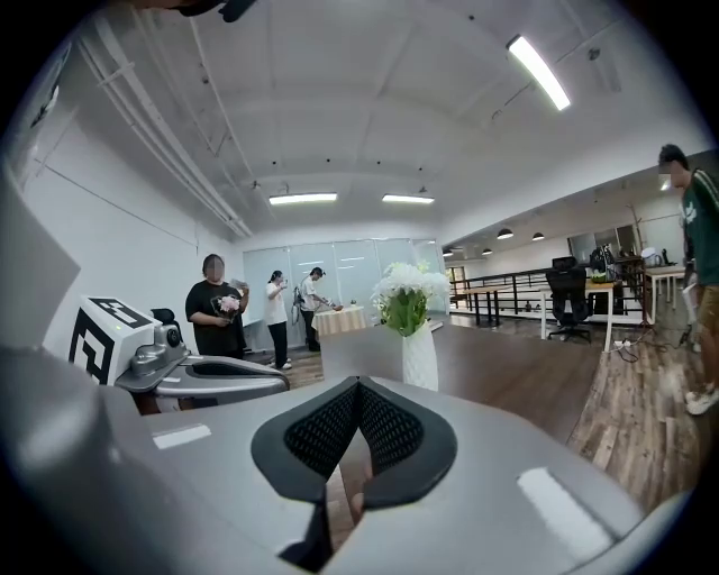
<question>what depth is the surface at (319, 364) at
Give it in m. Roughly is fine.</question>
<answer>About 2.5 m.</answer>
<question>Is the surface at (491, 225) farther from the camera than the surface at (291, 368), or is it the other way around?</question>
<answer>The surface at (491, 225).</answer>
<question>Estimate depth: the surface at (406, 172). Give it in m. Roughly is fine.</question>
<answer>About 3.3 m.</answer>
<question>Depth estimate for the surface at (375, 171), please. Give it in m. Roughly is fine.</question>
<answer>About 3.1 m.</answer>
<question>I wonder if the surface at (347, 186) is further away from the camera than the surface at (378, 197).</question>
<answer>No.</answer>
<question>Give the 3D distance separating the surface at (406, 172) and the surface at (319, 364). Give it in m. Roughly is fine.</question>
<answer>About 4.2 m.</answer>
